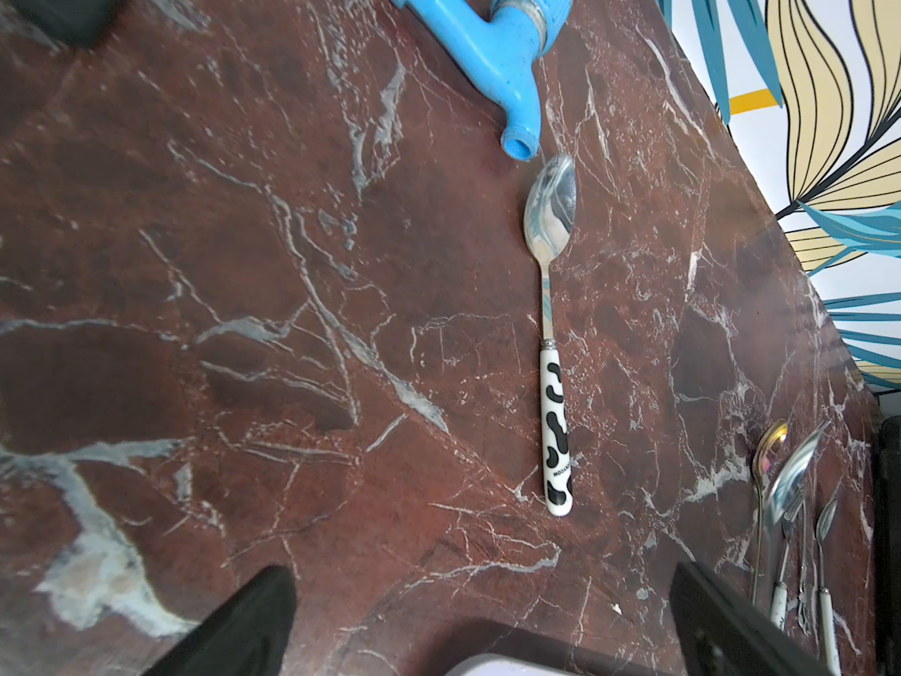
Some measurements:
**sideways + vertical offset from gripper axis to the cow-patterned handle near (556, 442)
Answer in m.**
0.039 metres right / 0.046 metres down

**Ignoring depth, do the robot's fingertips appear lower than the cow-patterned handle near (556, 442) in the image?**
Yep

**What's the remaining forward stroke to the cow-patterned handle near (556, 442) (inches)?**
4.1 inches

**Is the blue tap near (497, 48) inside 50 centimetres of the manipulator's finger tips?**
Yep

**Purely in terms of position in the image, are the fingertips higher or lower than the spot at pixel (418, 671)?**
Higher

